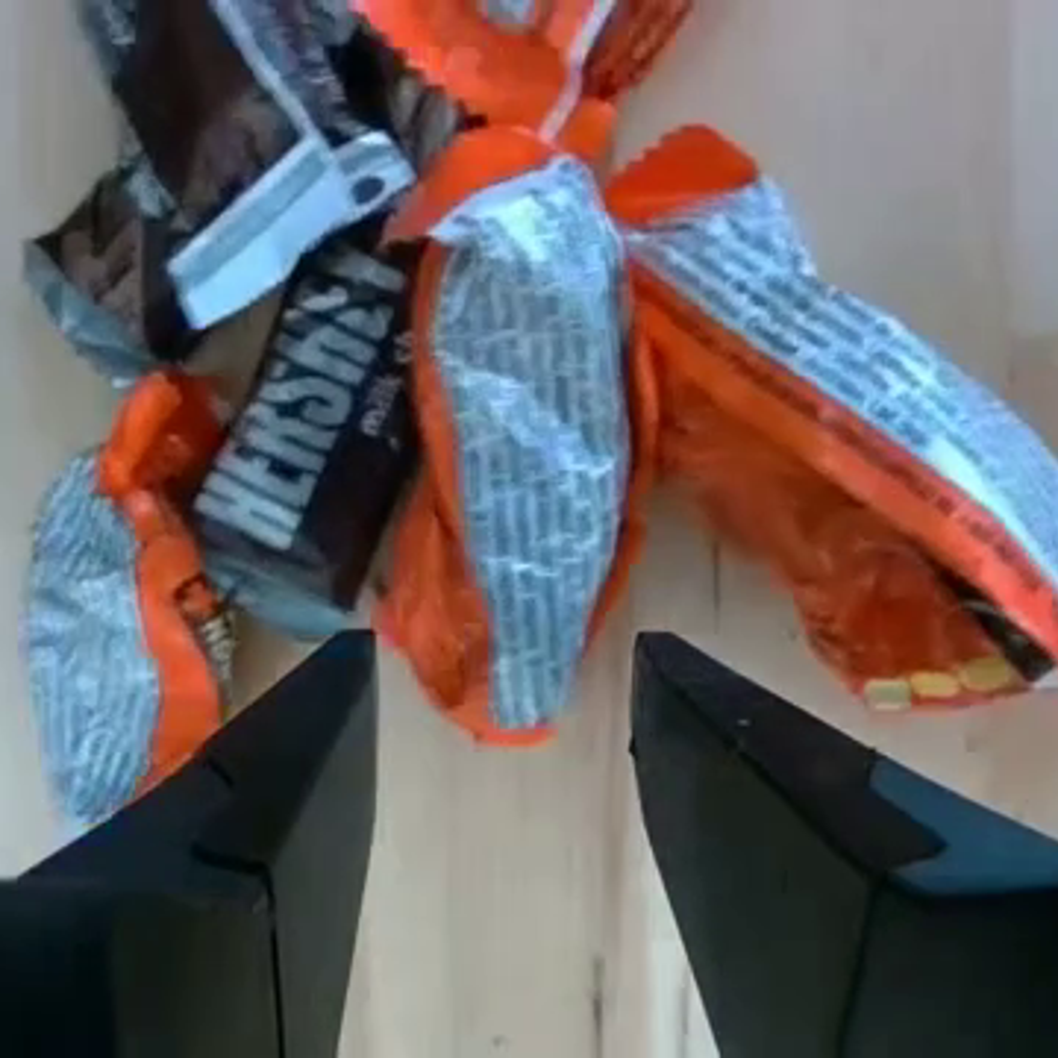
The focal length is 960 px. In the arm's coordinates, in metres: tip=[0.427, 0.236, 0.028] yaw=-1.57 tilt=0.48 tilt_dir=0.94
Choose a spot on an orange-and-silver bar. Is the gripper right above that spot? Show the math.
Orange-and-silver bar: at (515, 474)
Spot straight below the gripper: (538, 676)
Error right in the picture ≈ -0.002 m
Error up in the picture ≈ 0.024 m
Picture right, in the arm's axes = (cos(yaw), sin(yaw)) = (cos(-1.57), sin(-1.57)) = (0.001, -1.000)
Picture up, in the arm's axes = (-sin(yaw), cos(yaw)) = (1.000, 0.001)
Move = error right · picture right + error up · picture up = -0.002 · (0.001, -1.000) + 0.024 · (1.000, 0.001) = (0.024, 0.002) m
New position = tip + move = (0.427, 0.236) + (0.024, 0.002) = (0.451, 0.238) m
Length of the move = √(0.024² + 0.002²) = 0.024 m
Lined up (within 0.02 m)? 0.024 ≥ 0.02, so no
